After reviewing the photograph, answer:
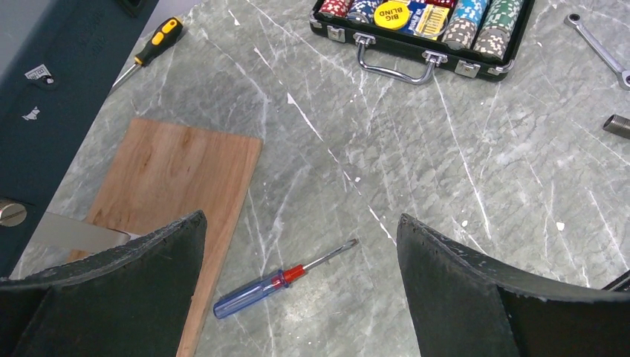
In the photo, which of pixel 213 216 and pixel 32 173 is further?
pixel 213 216

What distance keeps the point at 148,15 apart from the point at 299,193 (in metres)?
0.28

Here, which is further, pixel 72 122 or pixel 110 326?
pixel 72 122

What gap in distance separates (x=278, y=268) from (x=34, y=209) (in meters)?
0.29

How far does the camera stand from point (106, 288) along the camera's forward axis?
0.252ft

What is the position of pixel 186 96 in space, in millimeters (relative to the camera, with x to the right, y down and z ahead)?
(-209, -137, 521)

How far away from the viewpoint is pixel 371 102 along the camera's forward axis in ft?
1.53

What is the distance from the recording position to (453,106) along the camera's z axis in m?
0.44

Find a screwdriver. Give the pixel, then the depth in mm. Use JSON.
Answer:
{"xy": [278, 281], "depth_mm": 383}

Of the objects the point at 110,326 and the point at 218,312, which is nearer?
the point at 110,326

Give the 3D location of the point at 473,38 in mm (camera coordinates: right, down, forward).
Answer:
(220, -196, 438)

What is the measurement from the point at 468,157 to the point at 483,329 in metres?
0.39

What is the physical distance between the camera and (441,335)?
96 millimetres

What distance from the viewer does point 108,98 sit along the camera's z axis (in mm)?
544

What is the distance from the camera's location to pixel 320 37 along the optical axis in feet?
1.70

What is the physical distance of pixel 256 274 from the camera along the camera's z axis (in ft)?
1.34

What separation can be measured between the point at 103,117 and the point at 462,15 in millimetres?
577

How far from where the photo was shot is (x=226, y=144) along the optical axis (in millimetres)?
465
